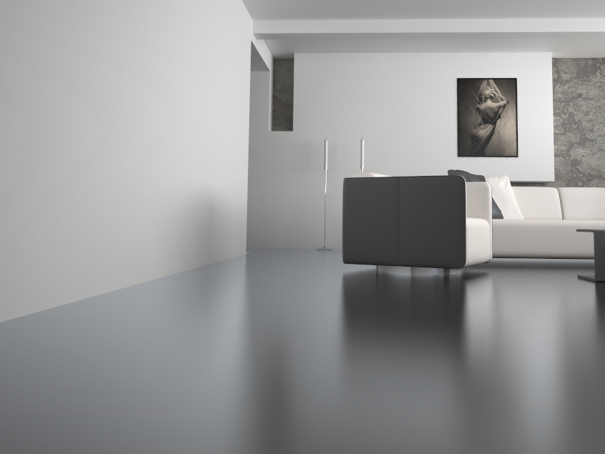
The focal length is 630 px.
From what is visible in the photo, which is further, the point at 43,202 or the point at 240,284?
the point at 240,284

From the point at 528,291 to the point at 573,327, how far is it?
1150 mm

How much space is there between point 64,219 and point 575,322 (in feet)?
6.52

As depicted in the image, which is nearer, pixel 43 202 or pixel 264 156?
pixel 43 202

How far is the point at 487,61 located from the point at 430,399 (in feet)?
23.5

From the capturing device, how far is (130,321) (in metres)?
2.21

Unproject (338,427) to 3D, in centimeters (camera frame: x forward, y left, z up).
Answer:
(110, -6, -34)

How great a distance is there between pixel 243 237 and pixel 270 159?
1.81 m

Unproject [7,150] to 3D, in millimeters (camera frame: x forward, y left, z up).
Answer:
(2144, 994, 260)

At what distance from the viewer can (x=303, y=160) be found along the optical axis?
7.93 metres

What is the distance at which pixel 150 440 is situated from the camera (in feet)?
3.40

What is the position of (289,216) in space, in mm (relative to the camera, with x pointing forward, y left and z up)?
(7954, 160, 140)

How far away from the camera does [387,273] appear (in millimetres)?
4298

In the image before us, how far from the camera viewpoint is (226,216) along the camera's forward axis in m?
5.61

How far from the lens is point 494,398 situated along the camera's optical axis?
4.19ft

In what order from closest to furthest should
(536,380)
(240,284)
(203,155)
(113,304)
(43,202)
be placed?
(536,380) → (43,202) → (113,304) → (240,284) → (203,155)

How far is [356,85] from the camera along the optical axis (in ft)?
25.8

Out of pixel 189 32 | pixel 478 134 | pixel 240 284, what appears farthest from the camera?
pixel 478 134

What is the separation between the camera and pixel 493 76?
7703 millimetres

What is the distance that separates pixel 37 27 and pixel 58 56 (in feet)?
0.60

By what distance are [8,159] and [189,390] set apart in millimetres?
1253

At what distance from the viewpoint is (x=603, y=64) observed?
25.7 ft
